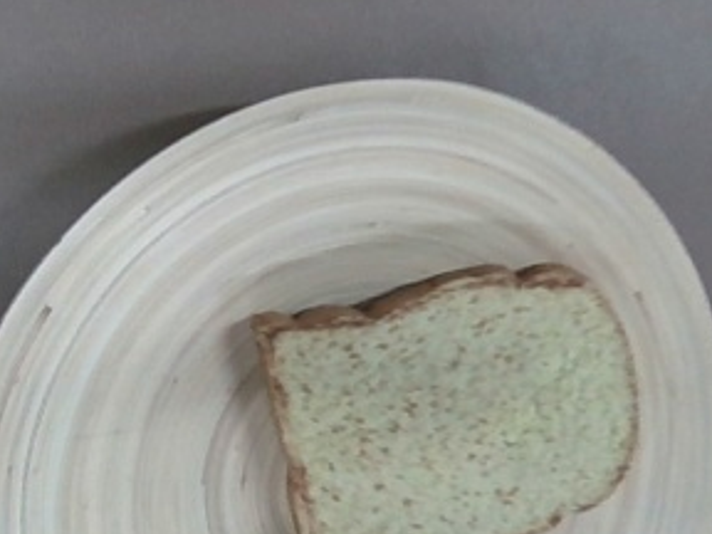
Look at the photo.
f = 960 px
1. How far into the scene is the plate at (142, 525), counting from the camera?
34 cm
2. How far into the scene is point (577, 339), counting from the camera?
36 cm
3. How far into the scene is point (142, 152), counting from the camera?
35 cm
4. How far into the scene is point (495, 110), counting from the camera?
34 cm
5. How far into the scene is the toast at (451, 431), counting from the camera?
36 cm
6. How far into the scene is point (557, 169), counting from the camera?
35 cm
